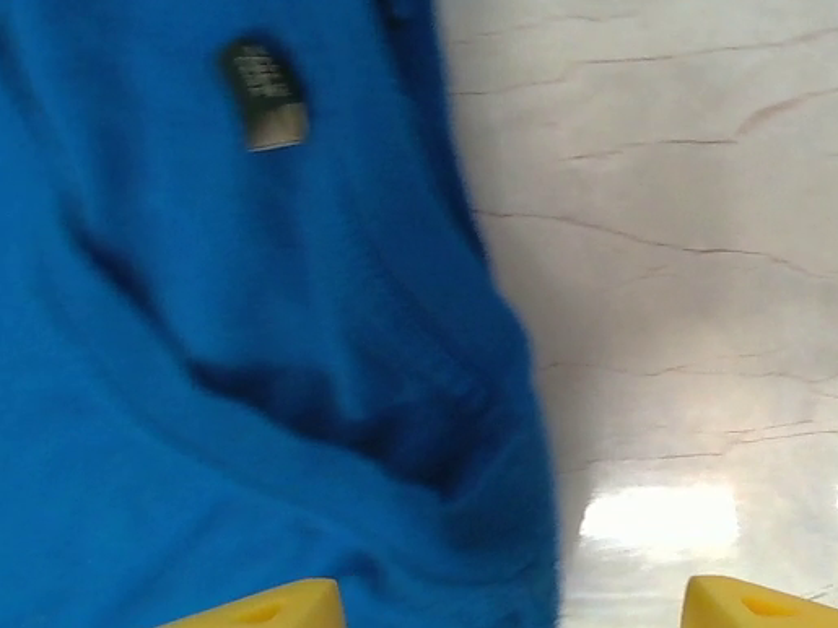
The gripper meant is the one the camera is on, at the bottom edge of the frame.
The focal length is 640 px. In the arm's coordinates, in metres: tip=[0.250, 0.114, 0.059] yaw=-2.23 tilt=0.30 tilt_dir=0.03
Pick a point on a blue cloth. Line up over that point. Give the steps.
Blue cloth: at (259, 384)
Spot straight below the gripper: (552, 480)
Error right in the picture ~ -0.059 m
Error up in the picture ~ 0.024 m
Picture right, in the arm's axes = (cos(yaw), sin(yaw)) = (cos(-2.23), sin(-2.23)) = (-0.612, -0.790)
Picture up, in the arm's axes = (-sin(yaw), cos(yaw)) = (0.790, -0.612)
Move = error right * picture right + error up * picture up = -0.059 * (-0.612, -0.790) + 0.024 * (0.790, -0.612) = (0.055, 0.032) m
Target = tip + move = (0.250, 0.114) + (0.055, 0.032) = (0.305, 0.146) m
Distance to move = sqrt(0.055**2 + 0.032**2) = 0.064 m
Lined up before the move (within 0.02 m)? 0.064 >= 0.02, so no
